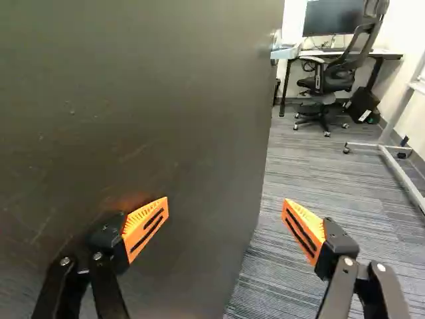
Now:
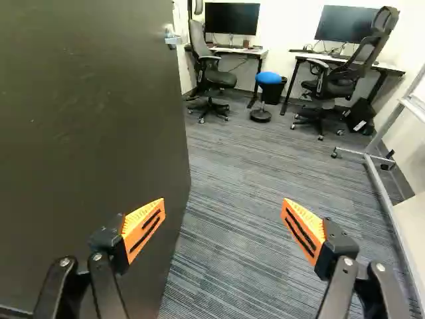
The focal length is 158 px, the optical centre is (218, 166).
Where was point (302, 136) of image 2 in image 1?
[307, 135]
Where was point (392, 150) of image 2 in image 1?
[406, 137]
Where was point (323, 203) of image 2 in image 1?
[348, 207]
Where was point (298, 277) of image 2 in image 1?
hidden
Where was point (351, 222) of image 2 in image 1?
[383, 224]
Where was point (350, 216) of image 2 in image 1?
[380, 217]
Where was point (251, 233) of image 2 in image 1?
[276, 255]
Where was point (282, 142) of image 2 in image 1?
[288, 145]
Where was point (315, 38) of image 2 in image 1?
[303, 35]
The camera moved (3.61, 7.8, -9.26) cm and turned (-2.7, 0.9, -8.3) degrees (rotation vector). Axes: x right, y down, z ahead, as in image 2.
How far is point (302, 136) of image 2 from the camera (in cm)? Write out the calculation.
In image 1: (307, 135)
Lens distortion: small
With the camera's turn undone = (307, 135) rotated by (2.7, -0.9, 8.3) degrees = (309, 141)
Shift in x = 309 - 302 = 7 px, too small to triangulate
Depth by eye ≈ 201.2 cm
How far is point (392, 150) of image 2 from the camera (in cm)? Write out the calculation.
In image 1: (406, 137)
Lens distortion: too large to triangulate
Depth by eye ≈ 160.0 cm
